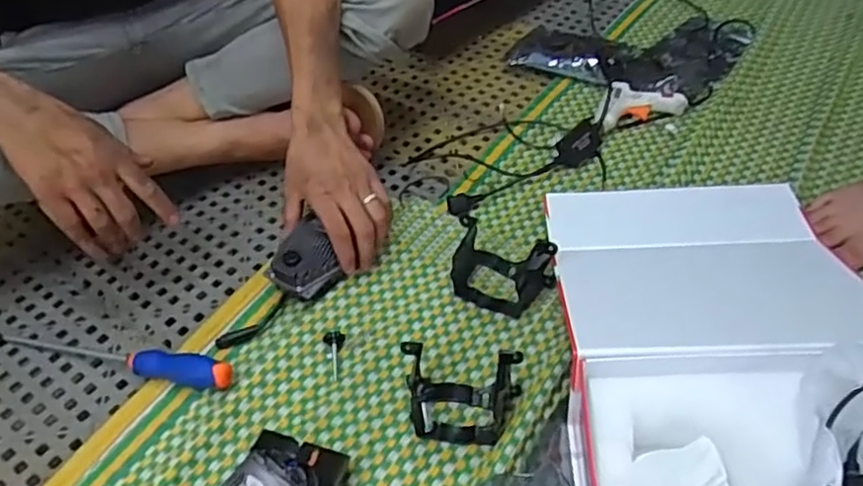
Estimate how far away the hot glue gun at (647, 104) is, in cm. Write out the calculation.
Edges: (595, 118), (686, 97)
Real size ≈ 13.0 cm
Size in the image = √((686 - 595)² + (118 - 97)²) = 93 px
Focal length ≈ 680 px
Distance = focal length · real size / size in the image = 680 · 13.0 / 93 = 95.1 cm
